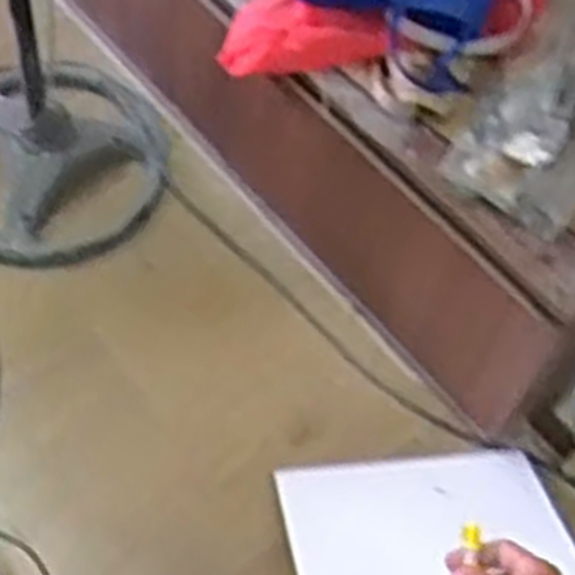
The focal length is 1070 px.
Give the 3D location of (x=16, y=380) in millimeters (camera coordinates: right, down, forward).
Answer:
(-391, 135, 1537)

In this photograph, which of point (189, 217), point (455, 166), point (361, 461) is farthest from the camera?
point (189, 217)

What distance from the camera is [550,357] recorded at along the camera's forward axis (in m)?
1.541

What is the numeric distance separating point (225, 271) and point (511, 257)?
0.531 meters

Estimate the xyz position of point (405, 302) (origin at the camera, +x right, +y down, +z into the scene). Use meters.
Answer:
(0.166, 0.019, 1.563)

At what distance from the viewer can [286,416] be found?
1620mm

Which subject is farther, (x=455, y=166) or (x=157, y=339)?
(x=157, y=339)

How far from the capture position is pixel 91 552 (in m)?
1.468

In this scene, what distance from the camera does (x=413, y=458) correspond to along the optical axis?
158.2 cm

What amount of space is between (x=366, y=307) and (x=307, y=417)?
0.189 metres

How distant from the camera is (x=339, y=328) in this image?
1711 mm

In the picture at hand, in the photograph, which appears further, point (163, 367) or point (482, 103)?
point (163, 367)

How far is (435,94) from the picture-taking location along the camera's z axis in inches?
54.97

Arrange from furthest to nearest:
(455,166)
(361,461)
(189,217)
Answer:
(189,217), (361,461), (455,166)

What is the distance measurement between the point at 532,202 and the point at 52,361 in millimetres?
717

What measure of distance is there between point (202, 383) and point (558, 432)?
517 mm

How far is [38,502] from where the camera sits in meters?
1.475

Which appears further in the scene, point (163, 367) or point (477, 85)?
point (163, 367)

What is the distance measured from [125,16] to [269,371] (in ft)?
2.170

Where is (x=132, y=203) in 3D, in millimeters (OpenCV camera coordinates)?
(-252, -135, 1727)

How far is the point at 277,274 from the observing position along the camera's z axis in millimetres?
1765

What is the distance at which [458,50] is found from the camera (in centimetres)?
143.8
